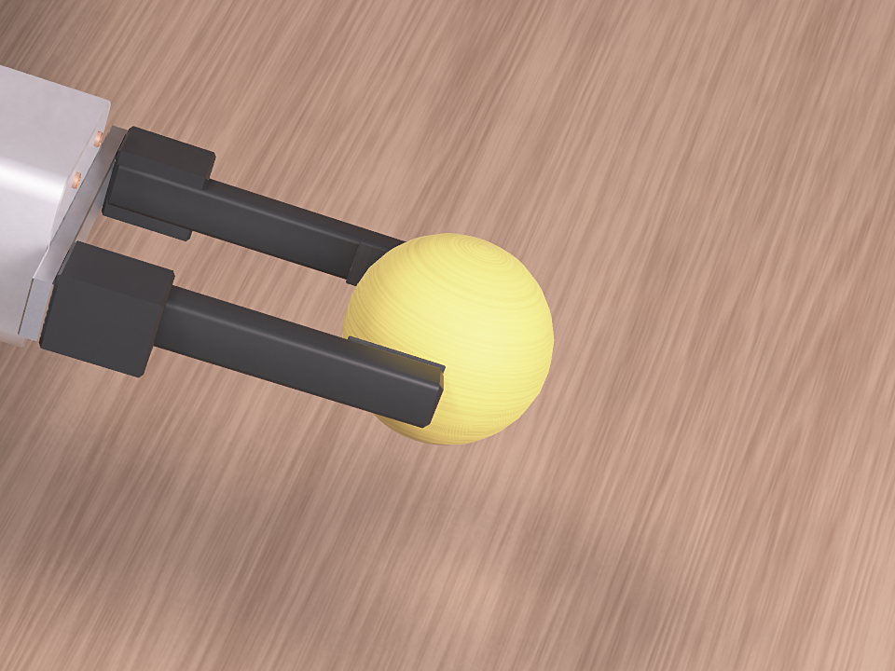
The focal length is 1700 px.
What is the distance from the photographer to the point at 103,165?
0.538 meters

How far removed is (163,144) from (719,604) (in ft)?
1.207

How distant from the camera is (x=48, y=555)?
80.5 cm

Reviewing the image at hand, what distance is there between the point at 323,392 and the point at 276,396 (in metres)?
0.357

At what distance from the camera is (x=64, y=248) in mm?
482

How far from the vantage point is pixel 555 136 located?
92.1cm

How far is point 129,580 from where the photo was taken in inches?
31.43

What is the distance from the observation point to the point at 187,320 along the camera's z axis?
0.481 m

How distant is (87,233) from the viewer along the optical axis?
0.526 meters

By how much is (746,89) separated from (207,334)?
1.725 ft

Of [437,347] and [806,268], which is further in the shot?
[806,268]

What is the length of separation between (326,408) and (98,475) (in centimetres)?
11.5

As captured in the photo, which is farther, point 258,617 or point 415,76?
point 415,76

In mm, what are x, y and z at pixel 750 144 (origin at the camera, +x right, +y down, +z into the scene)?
(163, -103, 916)

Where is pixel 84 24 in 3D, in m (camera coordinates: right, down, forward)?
(-0.206, -0.176, 0.963)

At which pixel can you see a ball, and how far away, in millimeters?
(459, 330), 503 millimeters

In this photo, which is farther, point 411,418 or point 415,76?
point 415,76

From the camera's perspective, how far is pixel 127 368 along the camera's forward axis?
0.475 m
